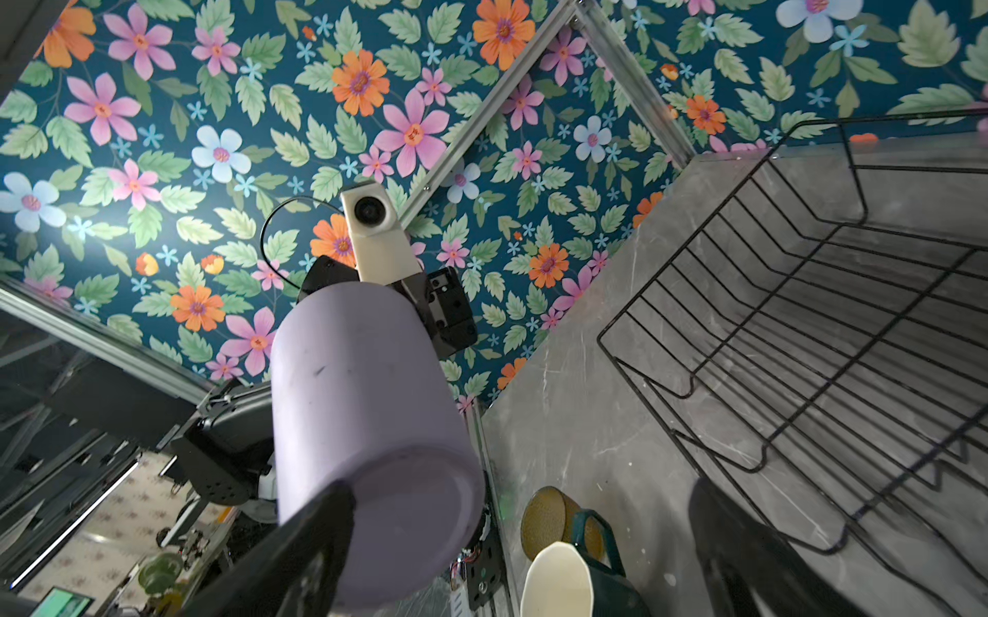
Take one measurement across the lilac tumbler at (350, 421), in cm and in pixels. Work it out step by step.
Physical size ≈ 13.3 cm
Endpoints: (302, 302), (419, 588)
Size in pixels = sqrt((419 - 302)^2 + (588 - 302)^2) = 309 px
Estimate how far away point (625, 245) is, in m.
0.751
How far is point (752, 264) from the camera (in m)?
0.480
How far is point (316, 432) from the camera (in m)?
0.111
